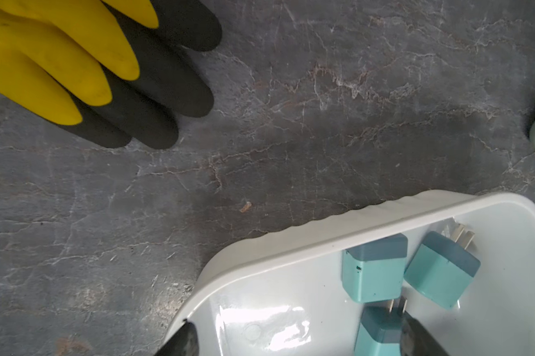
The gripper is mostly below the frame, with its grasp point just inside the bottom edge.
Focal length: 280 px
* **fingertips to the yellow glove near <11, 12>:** 18.3 centimetres
